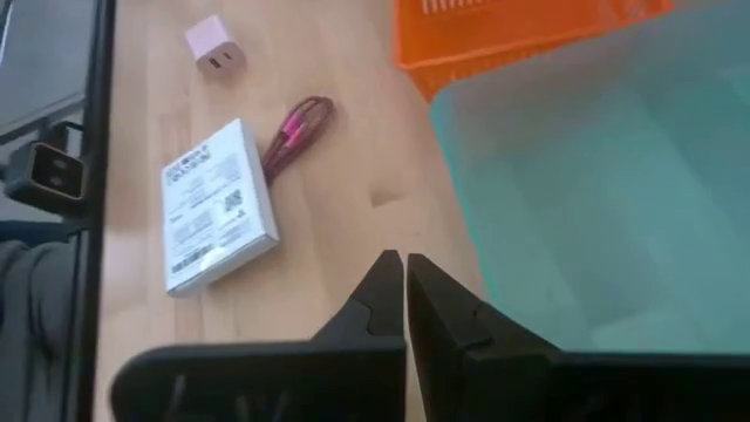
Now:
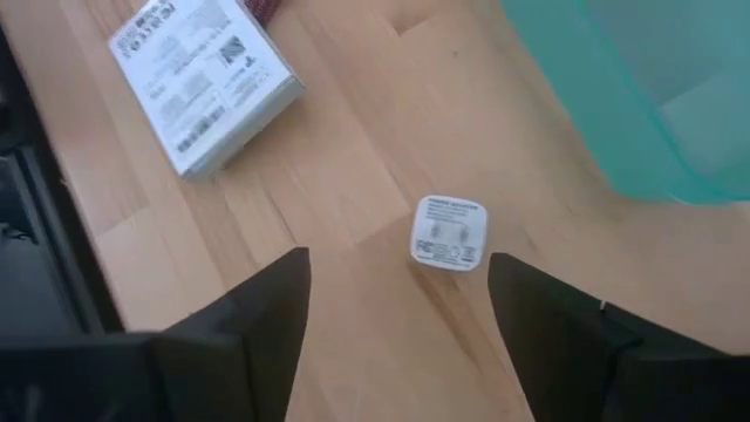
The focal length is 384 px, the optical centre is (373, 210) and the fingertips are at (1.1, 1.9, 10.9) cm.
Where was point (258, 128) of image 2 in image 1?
[233, 267]
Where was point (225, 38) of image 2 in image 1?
[232, 189]
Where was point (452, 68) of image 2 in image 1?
[410, 246]
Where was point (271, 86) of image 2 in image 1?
[248, 238]
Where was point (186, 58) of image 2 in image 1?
[203, 197]
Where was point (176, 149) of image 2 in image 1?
[171, 269]
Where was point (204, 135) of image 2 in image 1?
[192, 264]
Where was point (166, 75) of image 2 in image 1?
[186, 207]
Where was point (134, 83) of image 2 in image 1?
[165, 206]
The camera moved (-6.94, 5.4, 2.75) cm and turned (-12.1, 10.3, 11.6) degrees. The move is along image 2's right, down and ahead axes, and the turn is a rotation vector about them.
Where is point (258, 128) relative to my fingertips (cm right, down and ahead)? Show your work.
In image 1: (233, 267)
Lens distortion: small
Without the rotation = (233, 267) rotated by (12.1, -10.3, -11.6) degrees = (159, 223)
Parallax in x = 159 - 258 = -99 px
Pixels from centre = 159 - 373 = -214 px
Depth = (focal length * move right - pixels from centre * move ahead) / parallax = (384 * (-6.94) - (-214) * 2.75) / (-99) = (-2664.96 - (-588.5)) / (-99) = -2076.46 / (-99) = 21.0 cm
Right of the camera = (x - centre x) * depth / focal length = (258 - 373) * 21.0 / 384 = -6.3 cm
Down from the camera = (y - centre y) * depth / focal length = (128 - 210) * 21.0 / 384 = -4.5 cm
Offset = (right, down, depth) - fingertips = (-6.3, -4.5, 21.0) - (1.1, 1.9, 10.9) = (-7.4, -6.4, 10.1) cm
Is that point where the fingertips would close? no
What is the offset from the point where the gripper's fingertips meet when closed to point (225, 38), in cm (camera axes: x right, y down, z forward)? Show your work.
In image 1: (232, 189)
Lens distortion: small
Without the rotation = (232, 189) rotated by (12.1, -10.3, -11.6) degrees = (132, 140)
Parallax in y = 140 - 38 = 102 px
Pixels from centre = 140 - 210 = -70 px
Depth = (focal length * move down - pixels from centre * move ahead) / parallax = (384 * 5.4 - (-70) * 2.75) / 102 = (2073.6 - (-192.5)) / 102 = 2266.1 / 102 = 22.2 cm
Right of the camera: about -8.6 cm
Down from the camera: about -10.1 cm
Offset = (right, down, depth) - fingertips = (-8.6, -10.1, 22.2) - (1.1, 1.9, 10.9) = (-9.7, -12.0, 11.3) cm
Is that point where the fingertips would close? no
